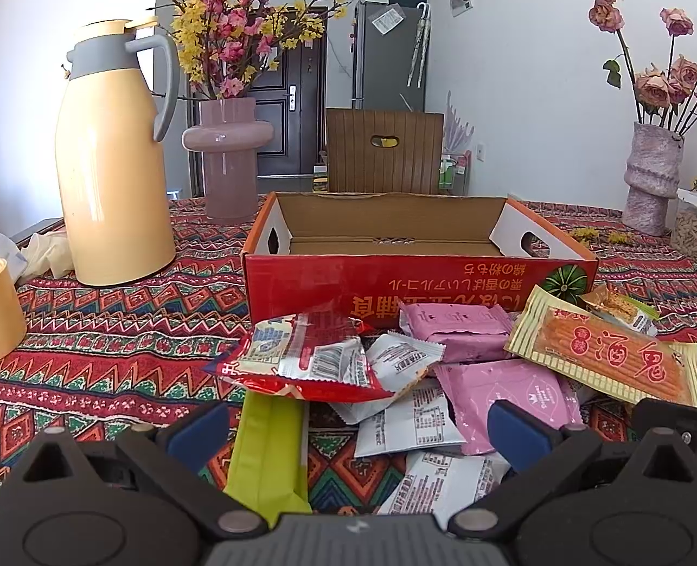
(1) From where the camera is, is the red-and-white wrapper near 311,360 the more distant one compared to the tall yellow thermos jug near 110,159? Return a boolean.
Solution: false
(2) Guess how far the lime-green packet near 267,457 is from the lens. No need to be exact.
Solution: Relative to the camera, the lime-green packet near 267,457 sits at a depth of 0.19 m.
(3) Given 0.4 m, is the open red cardboard box near 419,281 nearer the camera than that? Return a boolean.
Solution: true
(4) What is the distance between the camera and pixel 449,169? No need to be exact.
Solution: The distance between the lens and pixel 449,169 is 2.07 m.
(5) what's the real distance the tall yellow thermos jug near 110,159 to the red-and-white wrapper near 311,360
No need to be exact.
Solution: The segment joining the tall yellow thermos jug near 110,159 and the red-and-white wrapper near 311,360 has a length of 0.33 m.
(6) dist the lime-green packet near 267,457 to pixel 596,182? No need to be exact.
Solution: The lime-green packet near 267,457 and pixel 596,182 sit about 1.29 m from each other.
(7) Can you tell if pixel 596,182 is closer to the camera than pixel 19,214? Return a boolean.
Solution: true
